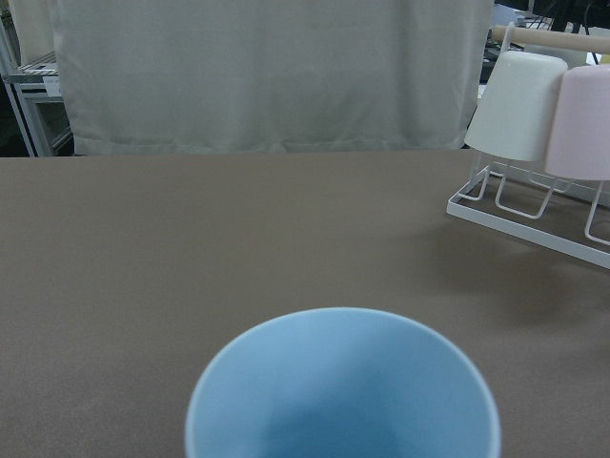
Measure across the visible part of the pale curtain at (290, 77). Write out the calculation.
True size: about 104.2 cm
Endpoints: (58, 77), (478, 77)
Size in the image = 478 - 58 = 420 px
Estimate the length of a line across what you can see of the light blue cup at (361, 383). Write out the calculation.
True size: about 9.0 cm
Endpoints: (197, 383), (485, 383)
Size in the image = 485 - 197 = 288 px
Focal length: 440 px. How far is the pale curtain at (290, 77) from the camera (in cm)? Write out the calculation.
Distance from the camera = focal length * true size / size in the image = 440 * 104.2 / 420 = 109.2 cm
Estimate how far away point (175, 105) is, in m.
1.129
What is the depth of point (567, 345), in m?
0.316
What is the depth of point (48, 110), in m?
1.230
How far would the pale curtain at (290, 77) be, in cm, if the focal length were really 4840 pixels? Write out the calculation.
Distance from the camera = focal length * true size / size in the image = 4840 * 104.2 / 420 = 1200.8 cm
